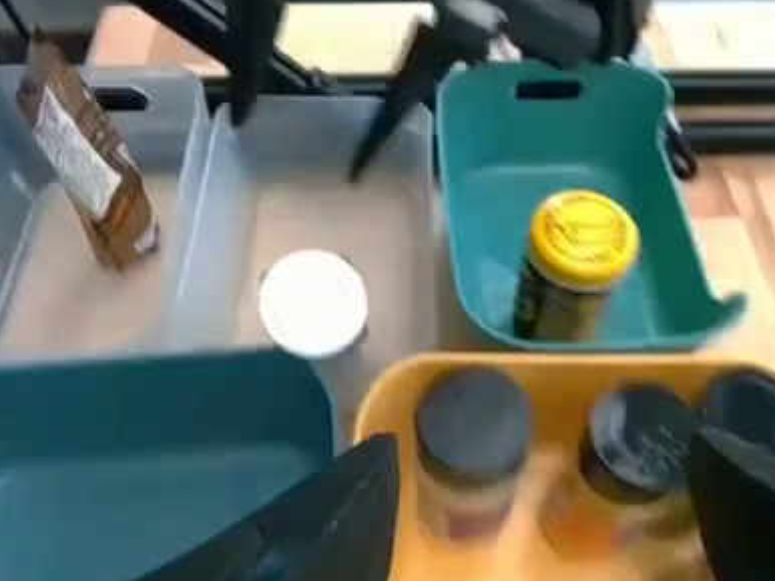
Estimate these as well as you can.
From the camera's spot, on which side of the brown packet at pixel (x=77, y=161) should I tell someone to look for the yellow-capped jar, left or right?
=> right
If the photo is flipped horizontally, on which side of the yellow-capped jar would the brown packet at pixel (x=77, y=161) appear: right or left?
=> right
